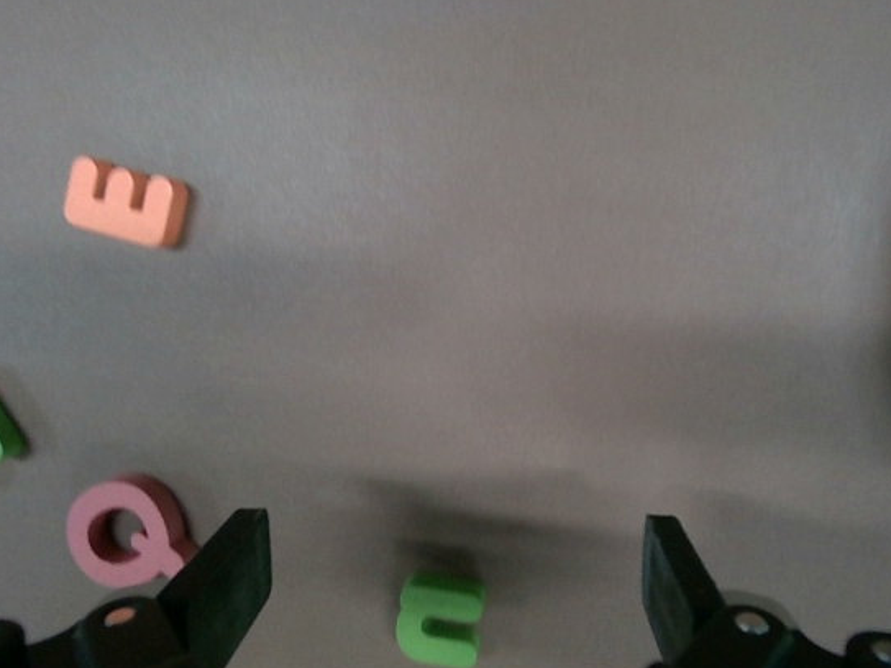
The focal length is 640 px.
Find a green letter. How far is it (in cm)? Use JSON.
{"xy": [440, 619], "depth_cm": 18.8}
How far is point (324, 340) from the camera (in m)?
0.186
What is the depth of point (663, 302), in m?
0.177
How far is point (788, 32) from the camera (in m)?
0.169
